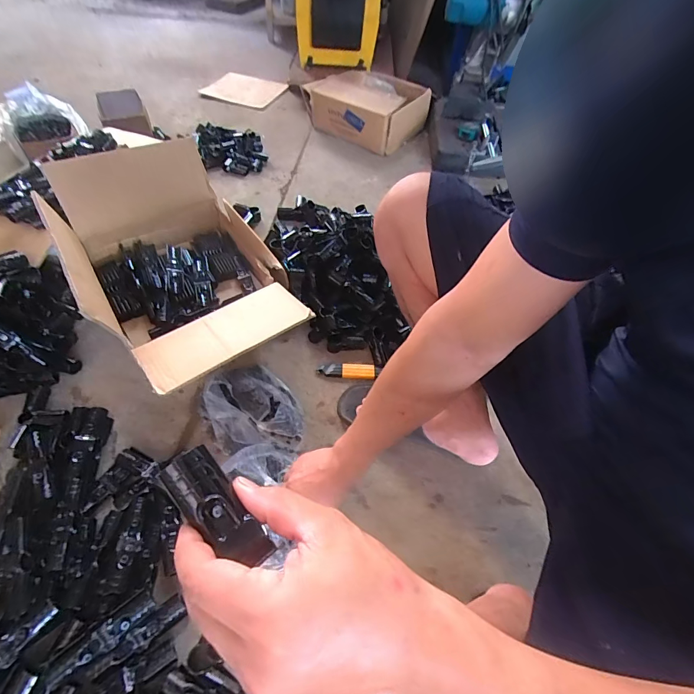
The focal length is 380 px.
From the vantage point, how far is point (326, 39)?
149.0cm

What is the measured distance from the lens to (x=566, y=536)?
1.293 feet

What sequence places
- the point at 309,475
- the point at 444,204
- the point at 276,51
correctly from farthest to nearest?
the point at 276,51
the point at 309,475
the point at 444,204

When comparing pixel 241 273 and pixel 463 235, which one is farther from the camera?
pixel 241 273

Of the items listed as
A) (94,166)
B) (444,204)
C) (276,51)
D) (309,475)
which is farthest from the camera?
(276,51)

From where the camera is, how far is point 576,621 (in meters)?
0.342

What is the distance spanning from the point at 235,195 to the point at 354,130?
0.519 meters

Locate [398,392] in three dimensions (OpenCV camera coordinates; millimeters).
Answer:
(57, 50, 429)

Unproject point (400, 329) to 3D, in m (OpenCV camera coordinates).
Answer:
(0.111, -0.038, 0.810)

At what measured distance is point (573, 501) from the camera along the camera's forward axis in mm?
409

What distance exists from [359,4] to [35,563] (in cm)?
189.9

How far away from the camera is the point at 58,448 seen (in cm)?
65.2

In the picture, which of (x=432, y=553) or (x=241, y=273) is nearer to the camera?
(x=432, y=553)

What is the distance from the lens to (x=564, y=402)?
1.362 feet

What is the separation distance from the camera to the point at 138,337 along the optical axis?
759mm

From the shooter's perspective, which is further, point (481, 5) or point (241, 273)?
point (481, 5)

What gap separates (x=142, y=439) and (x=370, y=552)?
2.118 feet

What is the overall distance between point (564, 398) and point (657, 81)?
1847 mm

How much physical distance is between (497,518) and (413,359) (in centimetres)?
43.3

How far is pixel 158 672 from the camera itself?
20.11 inches

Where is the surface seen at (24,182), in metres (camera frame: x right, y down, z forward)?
(-0.772, -0.395, 0.872)

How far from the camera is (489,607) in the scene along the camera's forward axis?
0.520m

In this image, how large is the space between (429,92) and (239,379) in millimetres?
1268
